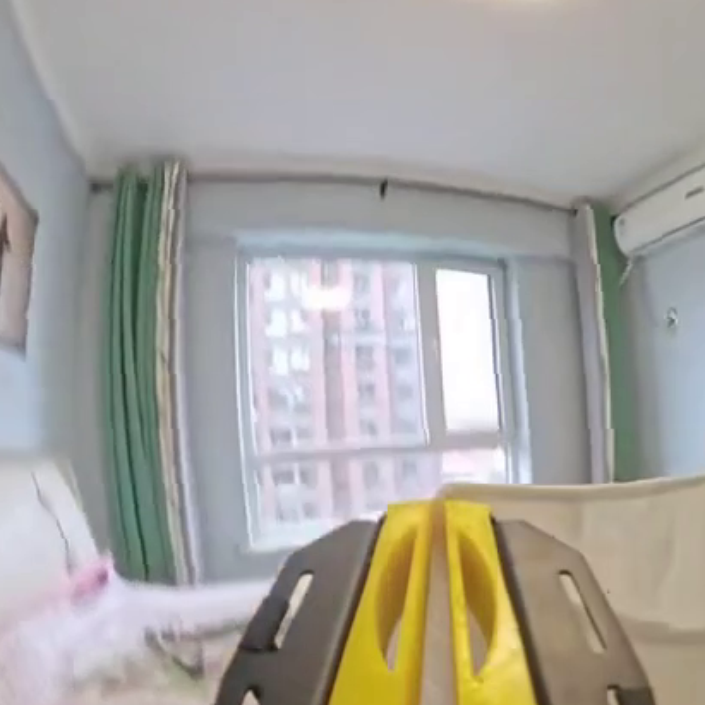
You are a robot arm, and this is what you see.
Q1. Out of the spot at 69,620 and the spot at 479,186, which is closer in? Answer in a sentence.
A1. That's the spot at 69,620.

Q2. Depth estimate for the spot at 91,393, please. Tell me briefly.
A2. Close to 2.5 m.

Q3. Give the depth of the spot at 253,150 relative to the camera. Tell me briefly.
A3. About 2.8 m.

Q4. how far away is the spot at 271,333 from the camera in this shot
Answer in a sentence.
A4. It's roughly 3.0 m from the lens.

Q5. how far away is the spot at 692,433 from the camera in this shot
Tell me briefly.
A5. Somewhere near 2.6 m.

